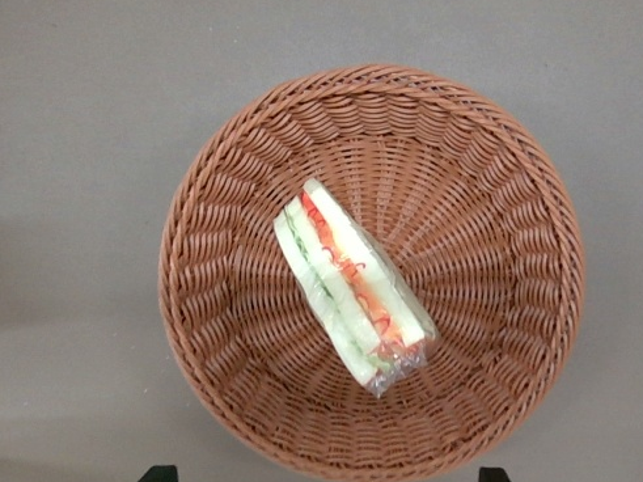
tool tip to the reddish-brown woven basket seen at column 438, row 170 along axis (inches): 9
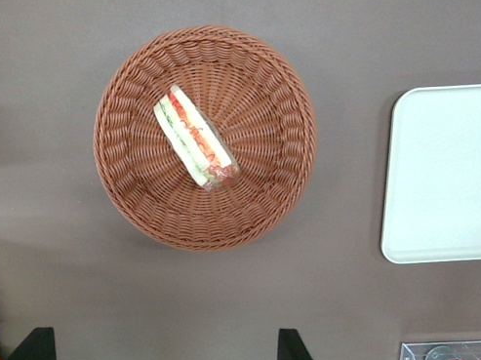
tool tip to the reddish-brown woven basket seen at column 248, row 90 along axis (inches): 15
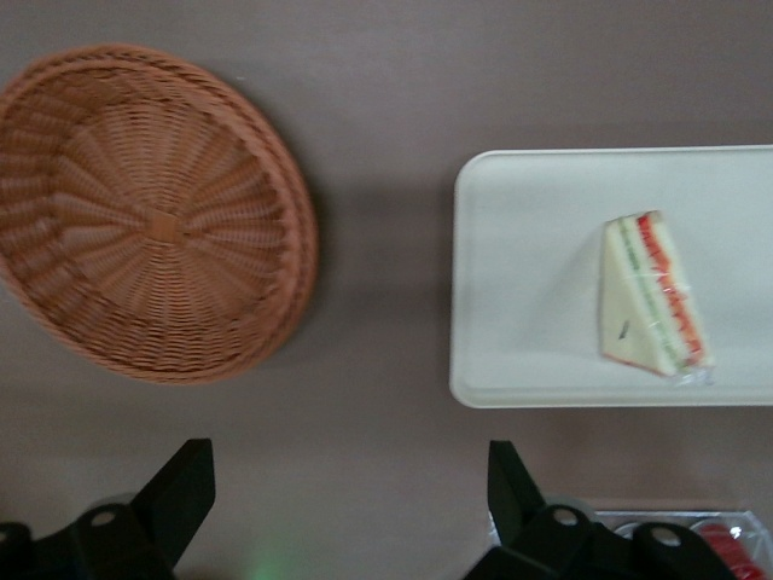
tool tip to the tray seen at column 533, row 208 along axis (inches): 11
